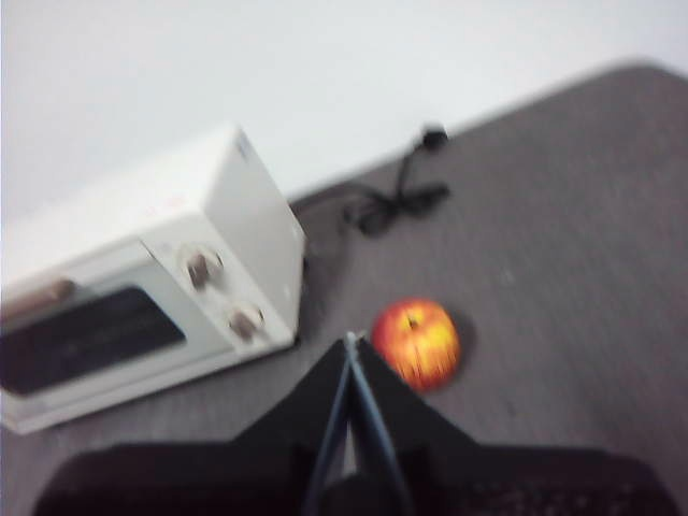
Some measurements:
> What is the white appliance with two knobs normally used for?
It looks like a toaster oven, which is used for heating, toasting or baking food.
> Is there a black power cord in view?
Yes, near the wall.
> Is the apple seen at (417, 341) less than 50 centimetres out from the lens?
Yes.
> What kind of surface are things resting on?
A dark grey, flat surface
